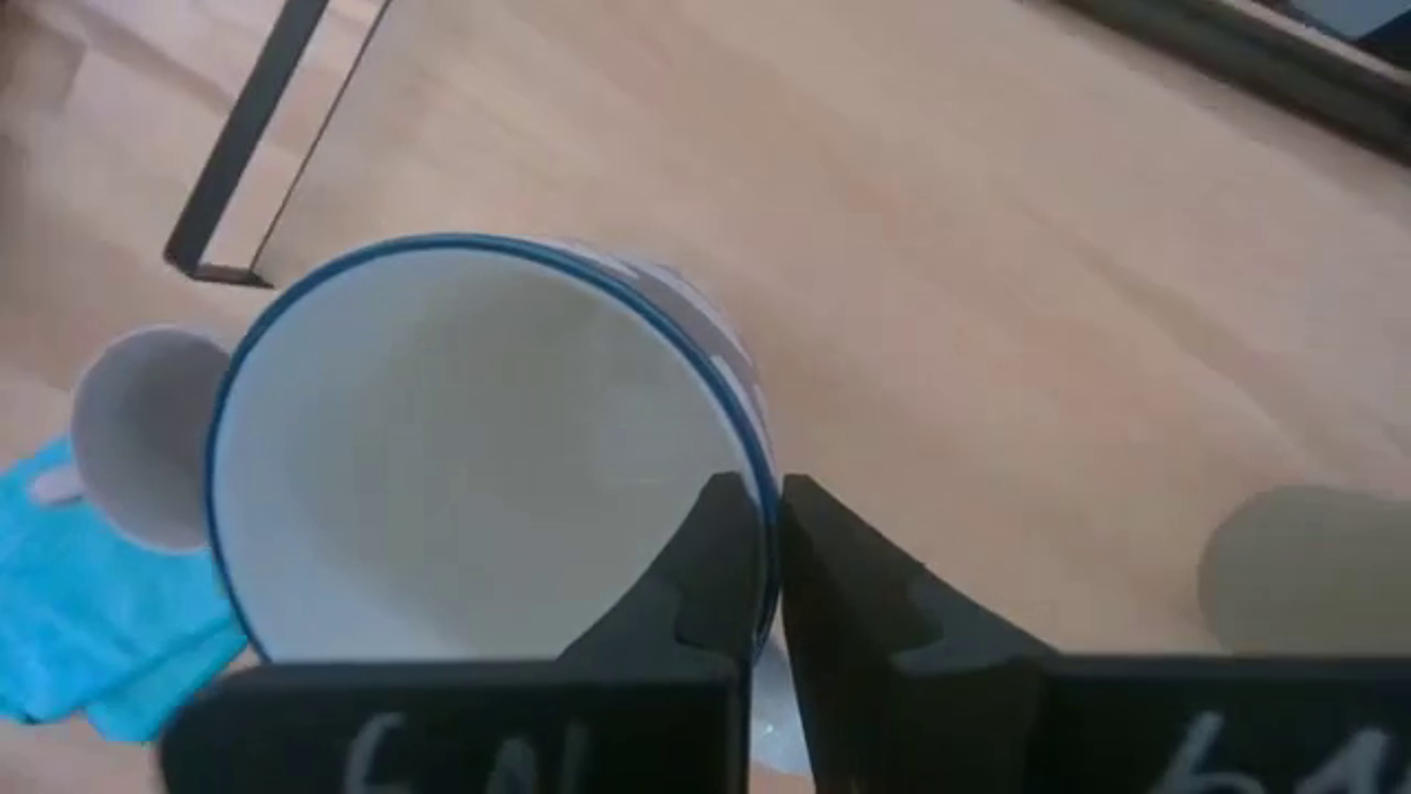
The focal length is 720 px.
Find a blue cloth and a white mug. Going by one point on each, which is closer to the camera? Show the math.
Blue cloth: at (120, 636), depth ~ 41.8 cm
White mug: at (144, 395), depth ~ 34.5 cm
Compare the depths: 34.5 < 41.8
Closer: white mug
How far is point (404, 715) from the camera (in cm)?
3.5
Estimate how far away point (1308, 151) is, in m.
0.200
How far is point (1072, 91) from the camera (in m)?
0.207
